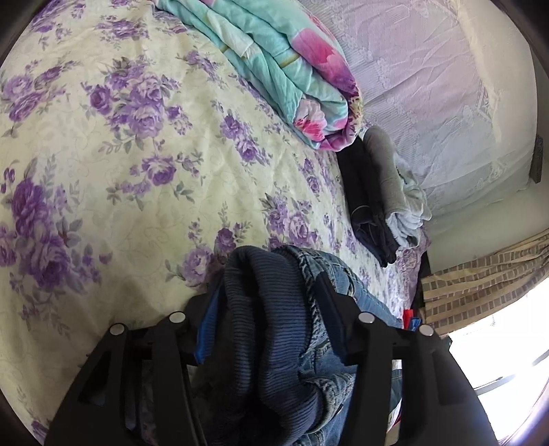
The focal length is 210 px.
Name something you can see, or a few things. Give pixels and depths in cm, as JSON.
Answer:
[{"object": "cream bedspread", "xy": [144, 178], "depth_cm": 8.7}]

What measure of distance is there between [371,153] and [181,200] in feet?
1.28

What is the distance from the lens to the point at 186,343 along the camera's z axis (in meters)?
0.06

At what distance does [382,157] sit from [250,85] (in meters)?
0.28

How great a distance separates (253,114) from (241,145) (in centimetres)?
5.1

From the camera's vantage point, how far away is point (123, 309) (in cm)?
6.5

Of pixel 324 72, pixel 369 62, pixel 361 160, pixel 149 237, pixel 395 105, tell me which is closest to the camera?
pixel 149 237

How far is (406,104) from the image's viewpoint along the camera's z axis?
1.627ft

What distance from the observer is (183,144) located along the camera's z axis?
11.1cm

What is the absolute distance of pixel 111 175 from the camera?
7.3 cm

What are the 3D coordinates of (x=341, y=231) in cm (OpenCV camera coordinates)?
(9.8, 0.8, 28.2)

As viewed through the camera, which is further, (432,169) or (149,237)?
(432,169)

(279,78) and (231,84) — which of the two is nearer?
(231,84)

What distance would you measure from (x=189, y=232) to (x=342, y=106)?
226mm

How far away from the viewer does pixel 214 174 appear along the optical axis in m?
0.12

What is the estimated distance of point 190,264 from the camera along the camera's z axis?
0.10m

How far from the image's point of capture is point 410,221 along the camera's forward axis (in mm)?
364

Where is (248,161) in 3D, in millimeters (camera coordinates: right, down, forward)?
(-17, -48, 152)
